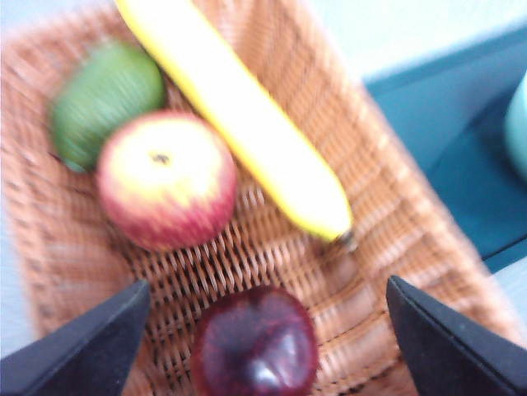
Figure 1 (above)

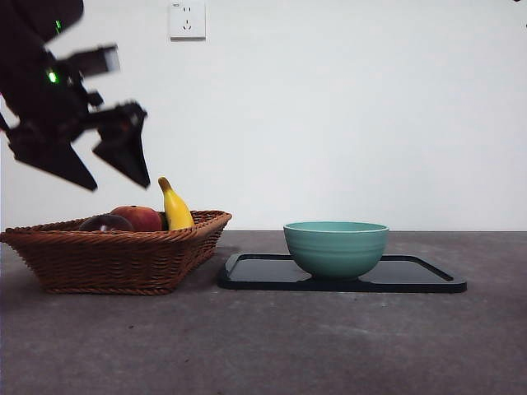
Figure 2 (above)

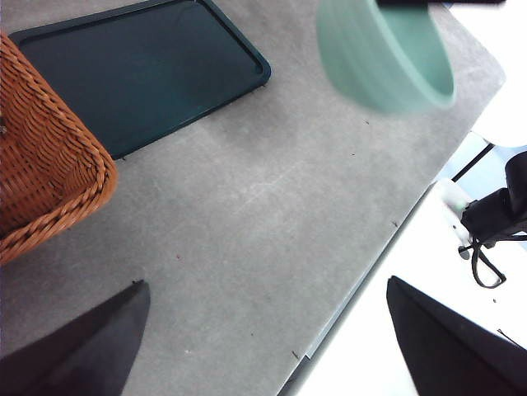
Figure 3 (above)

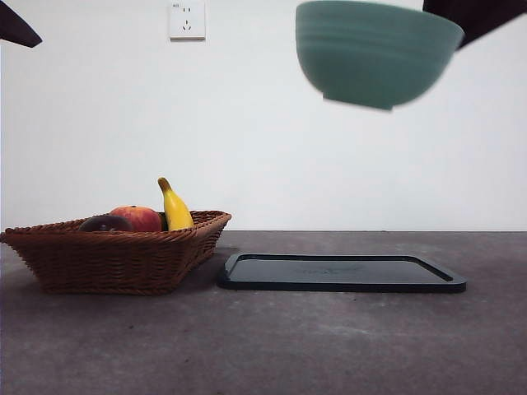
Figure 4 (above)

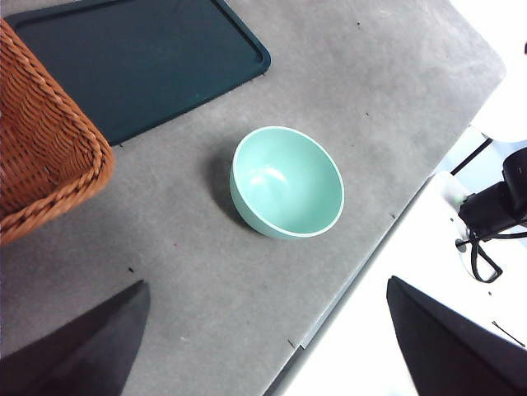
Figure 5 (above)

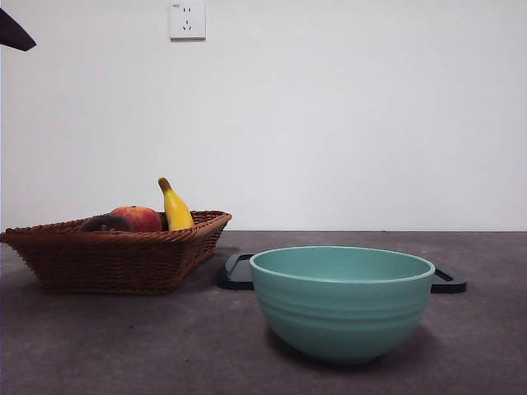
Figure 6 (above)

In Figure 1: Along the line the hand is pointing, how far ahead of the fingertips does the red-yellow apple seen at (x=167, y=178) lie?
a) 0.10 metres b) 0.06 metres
b)
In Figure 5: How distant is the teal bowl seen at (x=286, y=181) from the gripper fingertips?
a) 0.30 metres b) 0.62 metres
a)
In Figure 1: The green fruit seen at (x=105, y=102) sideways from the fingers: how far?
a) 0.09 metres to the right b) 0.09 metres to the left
b)
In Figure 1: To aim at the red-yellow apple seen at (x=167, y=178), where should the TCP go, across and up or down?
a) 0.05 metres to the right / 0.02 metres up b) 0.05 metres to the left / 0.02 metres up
b)
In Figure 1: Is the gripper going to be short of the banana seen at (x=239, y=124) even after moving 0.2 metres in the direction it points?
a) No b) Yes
a)
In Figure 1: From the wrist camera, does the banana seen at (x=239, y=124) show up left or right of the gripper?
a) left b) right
a)
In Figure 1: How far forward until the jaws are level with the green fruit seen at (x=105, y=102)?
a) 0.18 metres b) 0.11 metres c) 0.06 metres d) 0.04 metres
b)
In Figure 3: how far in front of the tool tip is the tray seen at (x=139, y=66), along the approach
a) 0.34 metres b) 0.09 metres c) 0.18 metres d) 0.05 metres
a)
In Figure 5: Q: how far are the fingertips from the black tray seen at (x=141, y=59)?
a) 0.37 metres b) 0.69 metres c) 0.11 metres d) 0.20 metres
a)
